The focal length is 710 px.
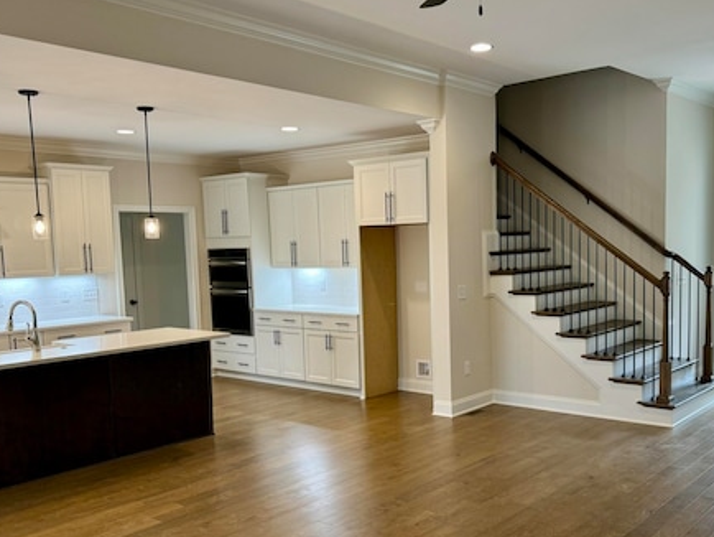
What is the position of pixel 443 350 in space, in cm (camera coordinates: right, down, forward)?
(78, 73, 634)

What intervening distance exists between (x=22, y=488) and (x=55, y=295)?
3.24 m

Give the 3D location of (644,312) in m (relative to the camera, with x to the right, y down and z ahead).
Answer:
(2.79, 0.42, 6.77)

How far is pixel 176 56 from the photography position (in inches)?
170

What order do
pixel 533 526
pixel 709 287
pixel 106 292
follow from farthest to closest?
1. pixel 106 292
2. pixel 709 287
3. pixel 533 526

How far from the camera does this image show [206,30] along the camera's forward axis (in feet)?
14.7

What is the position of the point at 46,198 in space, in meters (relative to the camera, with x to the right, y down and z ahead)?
(-3.08, -0.68, 7.33)

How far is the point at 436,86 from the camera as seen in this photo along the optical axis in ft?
20.3

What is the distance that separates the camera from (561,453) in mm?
5032

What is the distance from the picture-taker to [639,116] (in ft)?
22.2

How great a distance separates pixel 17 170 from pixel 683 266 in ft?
21.7

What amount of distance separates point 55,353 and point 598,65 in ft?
15.7

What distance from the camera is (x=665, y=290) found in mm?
5646

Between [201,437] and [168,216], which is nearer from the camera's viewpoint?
[201,437]

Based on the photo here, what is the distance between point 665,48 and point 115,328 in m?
5.89

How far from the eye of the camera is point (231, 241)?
854 cm

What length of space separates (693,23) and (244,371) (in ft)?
19.5

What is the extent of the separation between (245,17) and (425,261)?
349 cm

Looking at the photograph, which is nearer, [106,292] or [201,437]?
[201,437]

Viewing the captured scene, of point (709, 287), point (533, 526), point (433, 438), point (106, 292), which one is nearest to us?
point (533, 526)

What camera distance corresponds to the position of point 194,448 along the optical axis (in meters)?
5.65

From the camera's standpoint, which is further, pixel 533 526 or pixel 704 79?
pixel 704 79

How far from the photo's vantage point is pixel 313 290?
851cm
